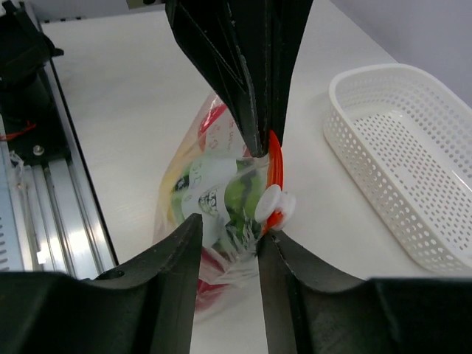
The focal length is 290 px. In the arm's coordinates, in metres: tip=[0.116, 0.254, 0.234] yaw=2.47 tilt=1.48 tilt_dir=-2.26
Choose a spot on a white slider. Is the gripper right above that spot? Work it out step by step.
White slider: at (275, 204)
Spot straight below the gripper: (228, 219)
Offset right in the picture ≈ 0.014 m
Offset up in the picture ≈ -0.011 m, after correcting for the viewing angle (in raw pixels, the point is above the landing spot)
Picture right, in the arm's axes = (cos(yaw), sin(yaw)) = (cos(2.47), sin(2.47)) = (-0.783, 0.622)
Picture up, in the arm's axes = (-sin(yaw), cos(yaw)) = (-0.622, -0.783)
Move = offset right * picture right + offset up * picture up = 0.014 * (-0.783, 0.622) + (-0.011) * (-0.622, -0.783) = (-0.004, 0.017) m
New position = tip + move = (0.116, 0.254) + (-0.004, 0.017) = (0.112, 0.271) m
Distance to move = sqrt((-0.004)^2 + 0.017^2) = 0.017 m
Lined up (within 0.02 m)? 0.017 < 0.02, so yes
